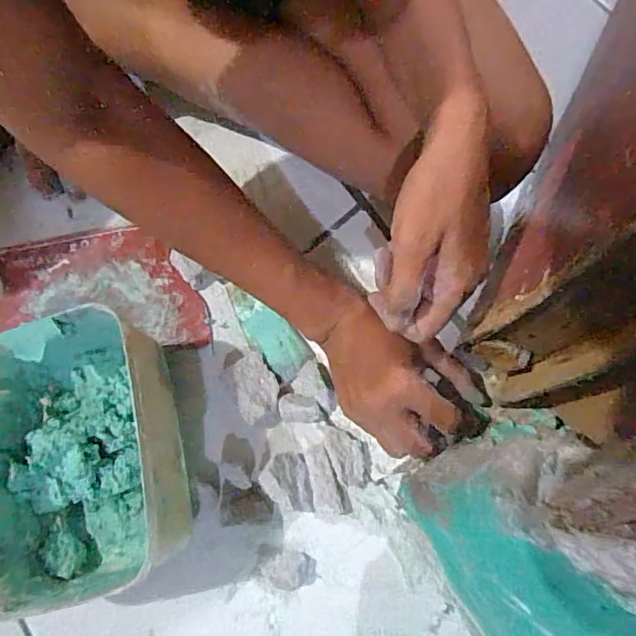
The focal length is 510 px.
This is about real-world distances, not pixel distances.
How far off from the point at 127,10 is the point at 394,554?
0.471 metres

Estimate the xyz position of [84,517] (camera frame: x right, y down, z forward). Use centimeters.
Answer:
(-19.1, 16.4, 40.3)

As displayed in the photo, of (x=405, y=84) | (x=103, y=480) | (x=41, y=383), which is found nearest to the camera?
(x=405, y=84)

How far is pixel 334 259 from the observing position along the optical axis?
0.439 metres

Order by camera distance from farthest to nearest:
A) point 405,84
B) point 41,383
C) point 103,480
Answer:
point 41,383
point 103,480
point 405,84

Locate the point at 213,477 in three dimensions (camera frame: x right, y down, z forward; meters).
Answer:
(-0.088, 0.135, 0.421)

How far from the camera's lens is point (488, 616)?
0.387 m

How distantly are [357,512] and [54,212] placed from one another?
399 millimetres

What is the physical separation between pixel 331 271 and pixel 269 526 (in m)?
0.219

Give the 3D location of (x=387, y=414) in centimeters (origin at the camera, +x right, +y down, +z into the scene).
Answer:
(4.7, 6.6, 34.7)

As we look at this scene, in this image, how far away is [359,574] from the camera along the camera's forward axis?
1.319ft

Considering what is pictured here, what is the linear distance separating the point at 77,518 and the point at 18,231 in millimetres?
280

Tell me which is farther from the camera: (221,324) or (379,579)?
(221,324)

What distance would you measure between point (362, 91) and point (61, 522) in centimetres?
39.1

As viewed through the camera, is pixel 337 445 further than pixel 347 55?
Yes

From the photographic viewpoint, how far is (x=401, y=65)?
0.314 m

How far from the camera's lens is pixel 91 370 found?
0.428 m

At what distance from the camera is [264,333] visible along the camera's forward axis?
1.463ft

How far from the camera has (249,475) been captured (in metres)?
0.420

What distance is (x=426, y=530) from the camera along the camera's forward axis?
40.7 cm

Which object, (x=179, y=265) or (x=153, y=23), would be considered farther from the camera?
(x=179, y=265)

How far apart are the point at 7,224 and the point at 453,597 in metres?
0.526

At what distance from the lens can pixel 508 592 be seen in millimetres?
380
